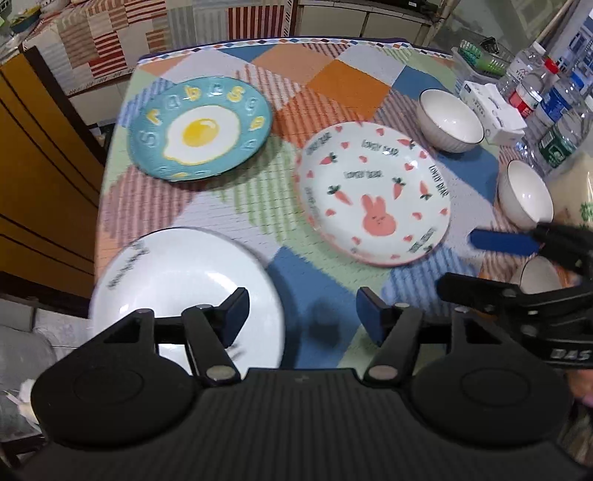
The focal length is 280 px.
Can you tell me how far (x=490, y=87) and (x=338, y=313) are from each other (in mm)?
554

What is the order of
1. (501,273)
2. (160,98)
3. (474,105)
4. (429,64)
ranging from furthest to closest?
(429,64) → (474,105) → (160,98) → (501,273)

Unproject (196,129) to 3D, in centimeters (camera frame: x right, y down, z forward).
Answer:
(-14.5, -13.8, 35.0)

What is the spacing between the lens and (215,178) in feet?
1.086

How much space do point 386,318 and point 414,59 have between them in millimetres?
628

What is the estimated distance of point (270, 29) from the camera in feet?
3.392

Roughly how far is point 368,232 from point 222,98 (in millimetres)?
287

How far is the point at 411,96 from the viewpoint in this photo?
44.7 cm

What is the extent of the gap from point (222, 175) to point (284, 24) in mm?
1116

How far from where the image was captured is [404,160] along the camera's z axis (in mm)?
357

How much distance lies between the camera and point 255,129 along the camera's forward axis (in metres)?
0.351

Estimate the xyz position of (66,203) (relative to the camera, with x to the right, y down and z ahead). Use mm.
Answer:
(-459, -49, 395)

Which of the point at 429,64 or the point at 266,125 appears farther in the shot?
the point at 429,64

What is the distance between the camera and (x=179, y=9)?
2.641ft

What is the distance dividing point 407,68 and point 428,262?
0.429 metres

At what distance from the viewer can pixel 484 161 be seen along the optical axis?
1.321ft

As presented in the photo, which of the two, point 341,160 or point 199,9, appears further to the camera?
point 199,9

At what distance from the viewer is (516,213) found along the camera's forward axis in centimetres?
31.4

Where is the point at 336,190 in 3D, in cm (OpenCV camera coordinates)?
(4.4, -4.6, 33.3)

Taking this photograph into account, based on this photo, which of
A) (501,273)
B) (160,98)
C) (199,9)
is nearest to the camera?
(501,273)

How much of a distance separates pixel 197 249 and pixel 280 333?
11.8 centimetres

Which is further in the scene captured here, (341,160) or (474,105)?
(474,105)

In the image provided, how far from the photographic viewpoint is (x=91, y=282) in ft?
1.454
